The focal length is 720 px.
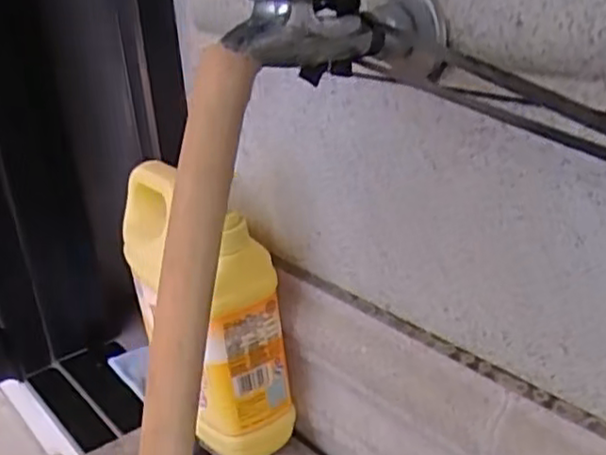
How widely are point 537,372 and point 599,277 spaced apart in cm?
6.9

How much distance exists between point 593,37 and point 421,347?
217 mm

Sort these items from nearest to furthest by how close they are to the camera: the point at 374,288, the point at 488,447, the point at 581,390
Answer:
the point at 581,390 → the point at 488,447 → the point at 374,288

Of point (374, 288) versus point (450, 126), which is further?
point (374, 288)

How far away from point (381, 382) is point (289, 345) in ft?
0.319

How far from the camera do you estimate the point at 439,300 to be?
16.99 inches

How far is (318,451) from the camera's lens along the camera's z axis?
58.8 centimetres

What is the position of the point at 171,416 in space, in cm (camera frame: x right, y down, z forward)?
(-5.4, 7.8, 28.8)

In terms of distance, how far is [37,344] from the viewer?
1.523m

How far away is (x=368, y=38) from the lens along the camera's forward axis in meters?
0.342

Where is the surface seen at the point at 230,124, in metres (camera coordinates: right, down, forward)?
(-0.029, -0.040, 0.286)

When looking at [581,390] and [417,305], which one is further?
[417,305]

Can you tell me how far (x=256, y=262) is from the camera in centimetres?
49.9

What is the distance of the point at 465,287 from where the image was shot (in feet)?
1.358

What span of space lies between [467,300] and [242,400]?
19.3 centimetres

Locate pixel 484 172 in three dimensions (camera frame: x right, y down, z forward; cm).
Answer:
(9.2, -2.7, 38.3)

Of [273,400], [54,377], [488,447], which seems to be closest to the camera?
[488,447]

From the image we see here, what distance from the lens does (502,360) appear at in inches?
16.00

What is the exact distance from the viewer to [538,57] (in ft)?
1.047

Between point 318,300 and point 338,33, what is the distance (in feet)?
0.771

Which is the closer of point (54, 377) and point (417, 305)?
point (417, 305)

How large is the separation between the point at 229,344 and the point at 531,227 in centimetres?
22.4

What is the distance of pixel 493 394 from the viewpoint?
16.05 inches
